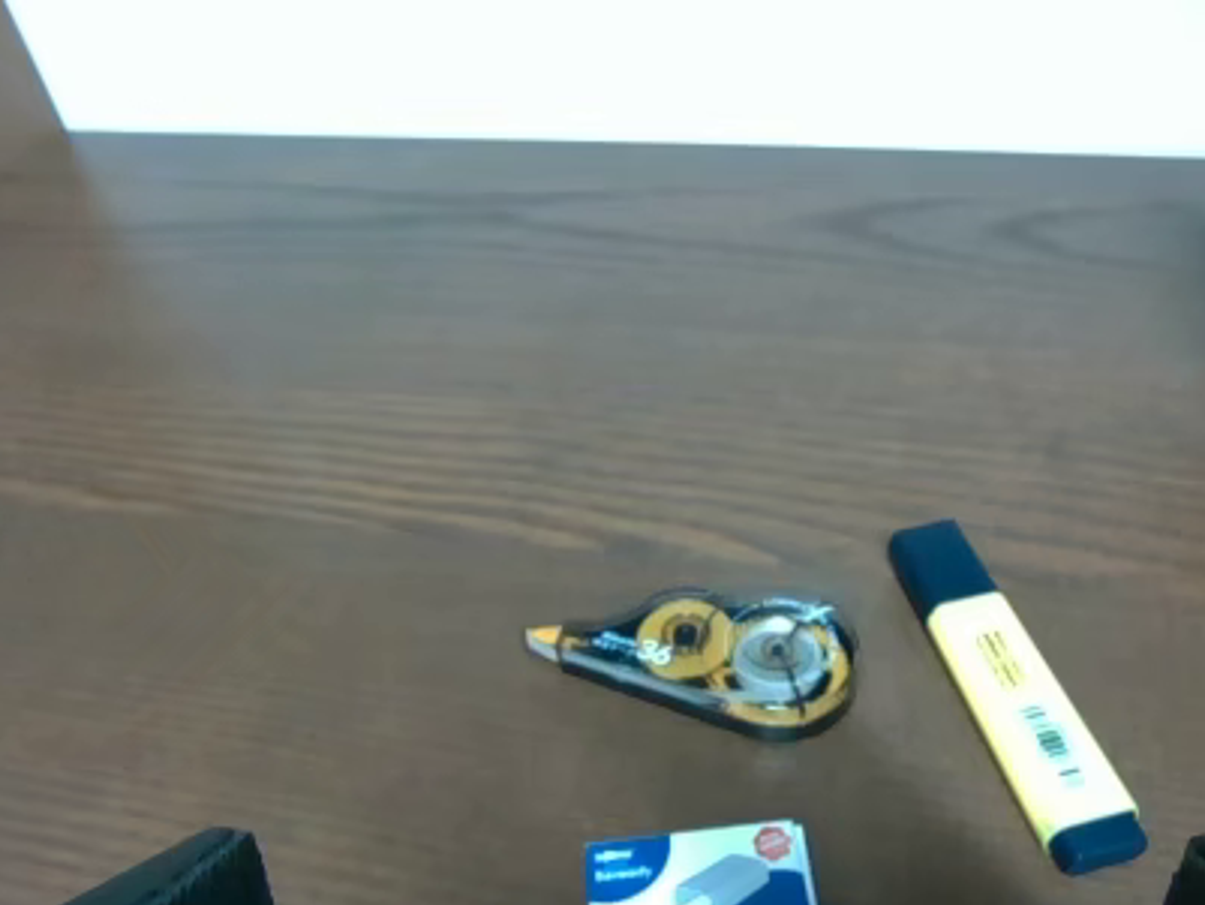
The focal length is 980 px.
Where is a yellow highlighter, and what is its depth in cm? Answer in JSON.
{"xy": [1065, 783], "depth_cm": 24.3}
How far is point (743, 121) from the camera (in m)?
0.572
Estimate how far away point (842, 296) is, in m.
0.447
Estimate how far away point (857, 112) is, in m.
0.560
